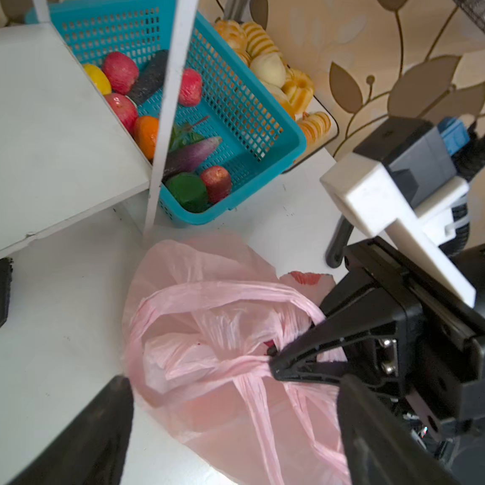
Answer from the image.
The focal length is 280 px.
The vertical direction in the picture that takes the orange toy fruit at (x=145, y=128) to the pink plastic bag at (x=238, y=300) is down.
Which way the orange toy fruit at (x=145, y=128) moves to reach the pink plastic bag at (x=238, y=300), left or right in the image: right.
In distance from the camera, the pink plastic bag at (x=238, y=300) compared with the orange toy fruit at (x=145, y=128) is closer.
